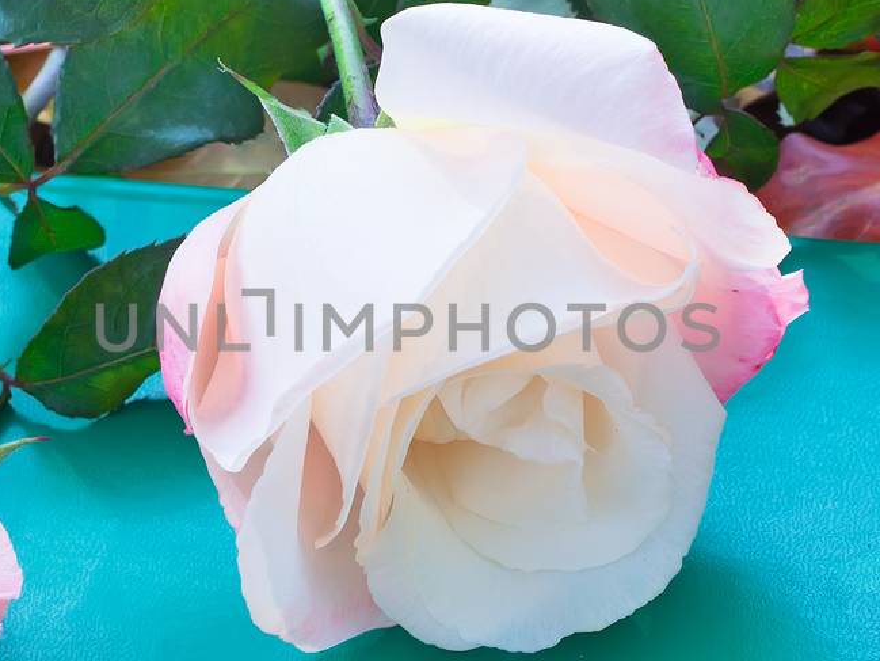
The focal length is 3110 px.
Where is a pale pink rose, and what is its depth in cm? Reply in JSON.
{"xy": [460, 405], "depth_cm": 40.2}
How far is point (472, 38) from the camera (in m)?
0.40
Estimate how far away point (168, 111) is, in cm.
48.1
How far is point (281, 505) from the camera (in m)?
0.40
